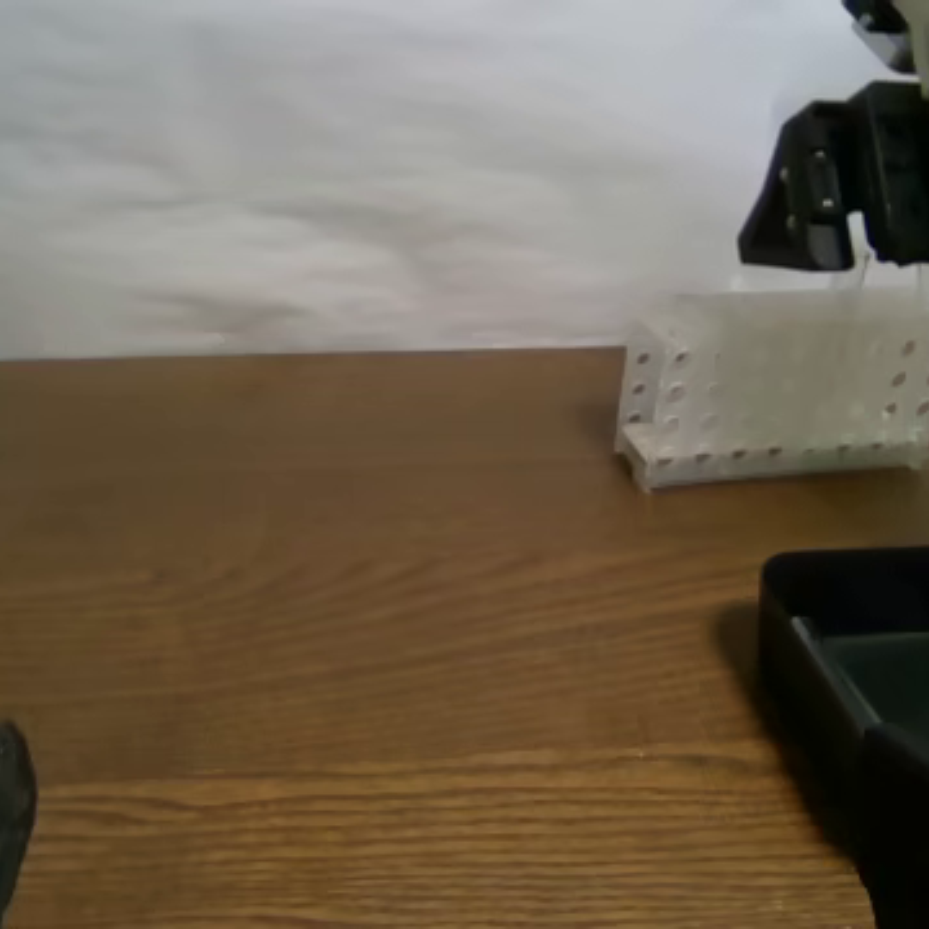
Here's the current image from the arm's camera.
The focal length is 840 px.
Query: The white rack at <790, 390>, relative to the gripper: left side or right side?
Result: right
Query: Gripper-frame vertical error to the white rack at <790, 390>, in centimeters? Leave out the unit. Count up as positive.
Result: -9.4
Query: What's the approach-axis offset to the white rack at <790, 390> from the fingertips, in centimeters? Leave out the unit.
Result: 37.2
